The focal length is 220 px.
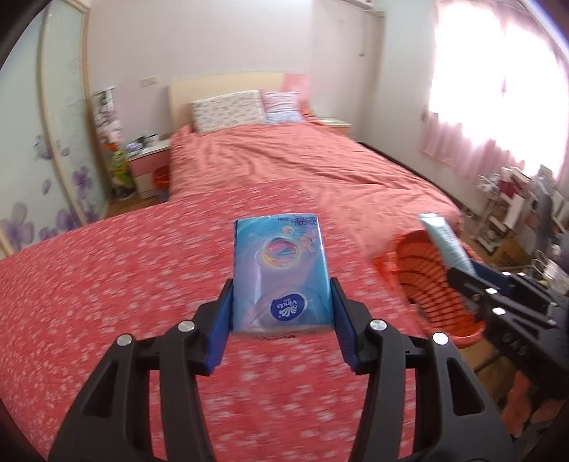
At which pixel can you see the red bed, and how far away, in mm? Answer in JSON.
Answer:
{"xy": [142, 284], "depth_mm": 282}

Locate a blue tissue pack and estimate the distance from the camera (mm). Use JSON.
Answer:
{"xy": [281, 273], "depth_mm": 111}

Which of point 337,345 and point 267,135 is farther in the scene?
point 267,135

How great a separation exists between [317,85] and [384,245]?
91.04 inches

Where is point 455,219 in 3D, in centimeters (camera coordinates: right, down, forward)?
(99.6, -7.7, 96.9)

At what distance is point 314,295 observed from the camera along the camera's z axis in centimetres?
10.4

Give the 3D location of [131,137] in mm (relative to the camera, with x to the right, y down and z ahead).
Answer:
(-1507, -946, 1639)

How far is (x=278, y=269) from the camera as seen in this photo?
0.368 feet

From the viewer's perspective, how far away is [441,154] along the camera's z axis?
1858mm

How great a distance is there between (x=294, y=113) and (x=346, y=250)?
6.828 ft

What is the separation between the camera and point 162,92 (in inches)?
60.78

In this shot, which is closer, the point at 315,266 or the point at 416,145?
the point at 315,266

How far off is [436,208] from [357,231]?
57.3cm

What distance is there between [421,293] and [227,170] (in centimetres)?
107.6

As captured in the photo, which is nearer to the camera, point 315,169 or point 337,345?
point 337,345

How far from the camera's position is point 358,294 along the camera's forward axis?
289 mm

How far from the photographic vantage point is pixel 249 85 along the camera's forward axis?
1814 mm

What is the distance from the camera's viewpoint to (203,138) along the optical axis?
1607mm

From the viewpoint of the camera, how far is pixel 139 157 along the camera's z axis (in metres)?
1.529
